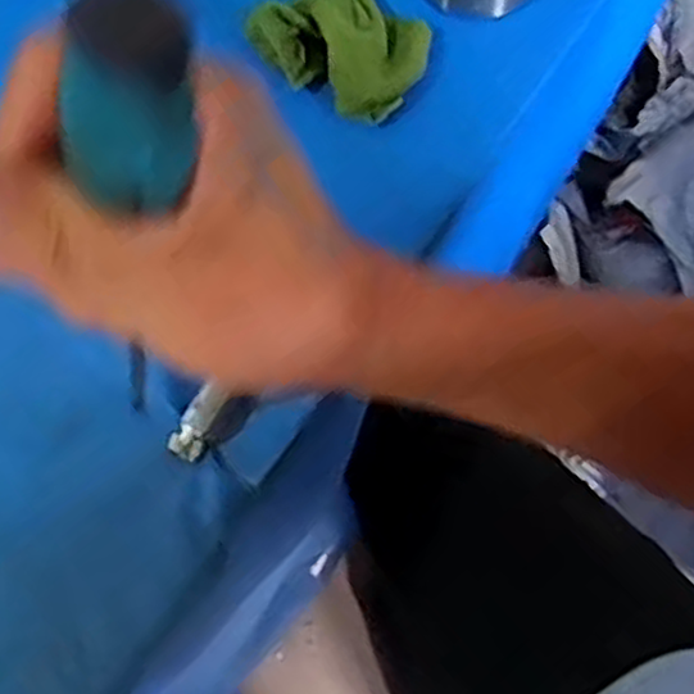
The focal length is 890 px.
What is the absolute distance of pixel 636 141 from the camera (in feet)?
3.18

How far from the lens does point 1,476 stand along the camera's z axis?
0.43m

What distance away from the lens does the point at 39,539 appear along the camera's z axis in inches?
16.59

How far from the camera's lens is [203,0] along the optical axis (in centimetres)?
54.3

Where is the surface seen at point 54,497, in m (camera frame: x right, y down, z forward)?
(-0.138, 0.070, 0.426)

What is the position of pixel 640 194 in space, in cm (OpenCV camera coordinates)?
(33.5, -17.6, 100.6)

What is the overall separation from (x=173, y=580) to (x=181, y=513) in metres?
0.03

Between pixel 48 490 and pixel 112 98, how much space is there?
0.29 meters

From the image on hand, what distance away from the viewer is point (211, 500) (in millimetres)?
425

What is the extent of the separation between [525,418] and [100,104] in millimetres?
167

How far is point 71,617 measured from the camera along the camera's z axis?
1.350 ft

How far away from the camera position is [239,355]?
227 millimetres

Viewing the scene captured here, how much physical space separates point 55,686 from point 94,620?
0.03 meters

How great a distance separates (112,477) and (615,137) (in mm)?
734

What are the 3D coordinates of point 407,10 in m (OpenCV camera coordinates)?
(0.037, -0.209, 0.533)

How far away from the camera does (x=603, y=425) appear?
284mm

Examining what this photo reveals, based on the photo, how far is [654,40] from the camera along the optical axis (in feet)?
2.97
